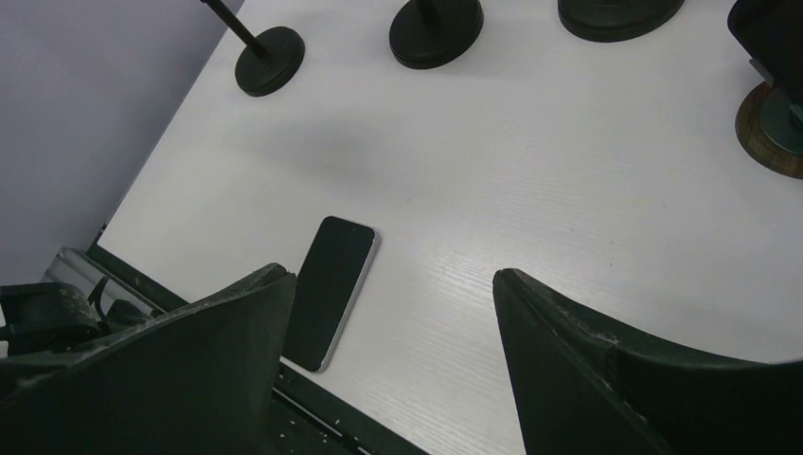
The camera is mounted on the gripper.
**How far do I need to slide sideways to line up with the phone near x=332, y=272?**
left by 0.062 metres

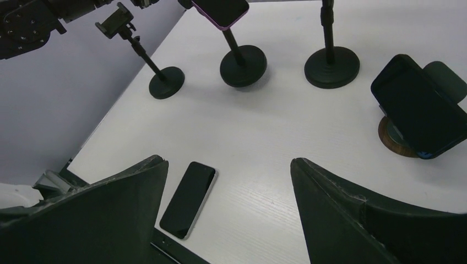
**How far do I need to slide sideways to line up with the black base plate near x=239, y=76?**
right by 0.019 metres

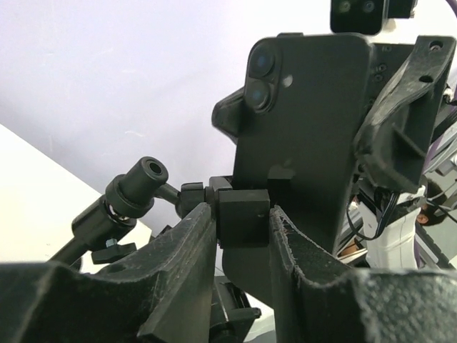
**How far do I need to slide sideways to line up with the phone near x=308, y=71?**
right by 0.030 metres

